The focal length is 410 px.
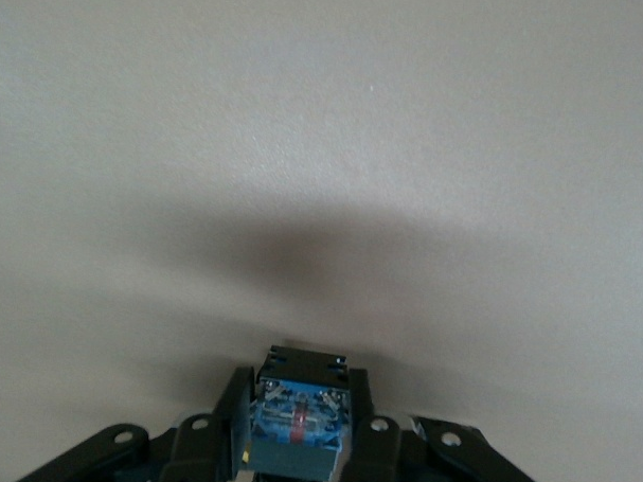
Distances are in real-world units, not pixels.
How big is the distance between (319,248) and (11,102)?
0.493 ft

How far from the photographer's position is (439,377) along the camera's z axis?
0.191 meters

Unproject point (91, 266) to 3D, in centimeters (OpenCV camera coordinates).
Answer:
(-10.5, 1.2, 18.9)

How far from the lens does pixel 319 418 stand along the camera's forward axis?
15.1cm

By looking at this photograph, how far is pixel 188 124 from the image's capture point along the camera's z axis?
182mm

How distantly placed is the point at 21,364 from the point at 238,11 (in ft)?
0.624

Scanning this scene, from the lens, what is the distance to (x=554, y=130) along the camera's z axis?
0.588ft

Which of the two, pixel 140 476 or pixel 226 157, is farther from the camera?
pixel 226 157

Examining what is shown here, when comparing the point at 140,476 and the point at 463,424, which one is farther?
the point at 463,424

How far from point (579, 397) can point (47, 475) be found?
0.693 feet

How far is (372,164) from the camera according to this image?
182 mm

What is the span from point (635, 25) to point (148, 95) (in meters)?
0.213

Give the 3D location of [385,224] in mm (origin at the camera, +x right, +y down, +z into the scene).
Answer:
(29, -8, 184)

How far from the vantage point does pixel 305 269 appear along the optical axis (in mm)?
187

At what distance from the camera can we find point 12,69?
181mm

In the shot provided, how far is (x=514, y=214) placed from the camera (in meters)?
0.183

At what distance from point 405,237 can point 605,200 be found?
0.092 metres

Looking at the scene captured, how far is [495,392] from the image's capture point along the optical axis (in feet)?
0.627

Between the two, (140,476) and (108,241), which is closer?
(140,476)

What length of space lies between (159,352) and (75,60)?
13.5cm

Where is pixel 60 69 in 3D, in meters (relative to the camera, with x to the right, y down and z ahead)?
(-0.114, -0.075, 0.180)
